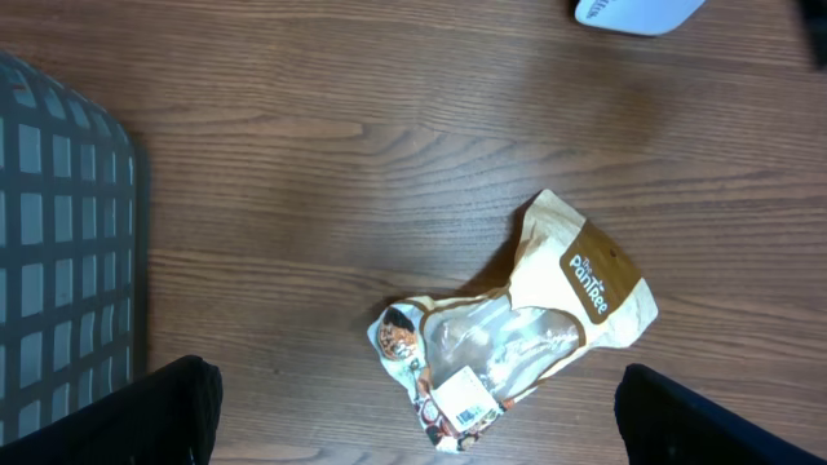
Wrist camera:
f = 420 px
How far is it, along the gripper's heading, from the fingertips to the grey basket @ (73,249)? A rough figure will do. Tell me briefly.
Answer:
Something like 14 centimeters.
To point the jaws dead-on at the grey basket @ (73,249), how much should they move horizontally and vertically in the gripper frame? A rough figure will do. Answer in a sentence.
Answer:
It's 20 centimeters left and 4 centimeters down in the gripper's frame.
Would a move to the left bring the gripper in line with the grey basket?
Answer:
Yes
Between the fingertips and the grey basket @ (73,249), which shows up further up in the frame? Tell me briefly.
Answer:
In the frame, the grey basket @ (73,249) appears further up.
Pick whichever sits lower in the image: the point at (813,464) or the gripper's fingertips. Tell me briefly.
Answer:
The point at (813,464) is lower in the image.
